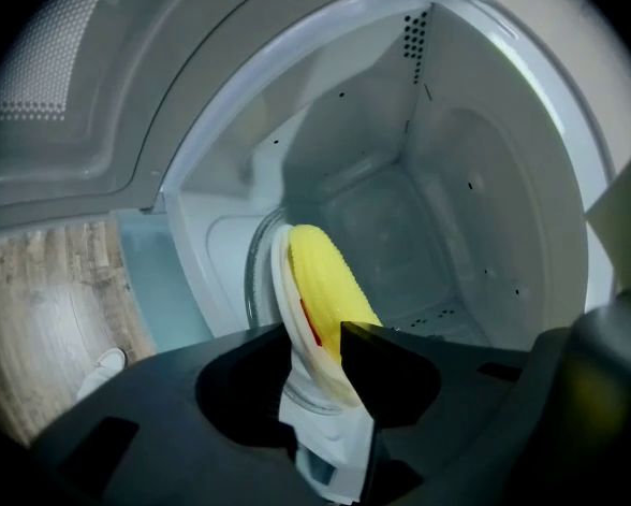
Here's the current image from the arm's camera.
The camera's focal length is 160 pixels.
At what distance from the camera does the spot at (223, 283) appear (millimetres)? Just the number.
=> 89
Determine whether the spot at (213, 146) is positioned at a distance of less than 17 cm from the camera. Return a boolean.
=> true
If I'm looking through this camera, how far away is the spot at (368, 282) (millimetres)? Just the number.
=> 262
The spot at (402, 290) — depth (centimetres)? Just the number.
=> 24.7
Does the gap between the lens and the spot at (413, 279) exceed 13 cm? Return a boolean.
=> true
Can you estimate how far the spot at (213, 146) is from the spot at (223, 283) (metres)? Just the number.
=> 0.082
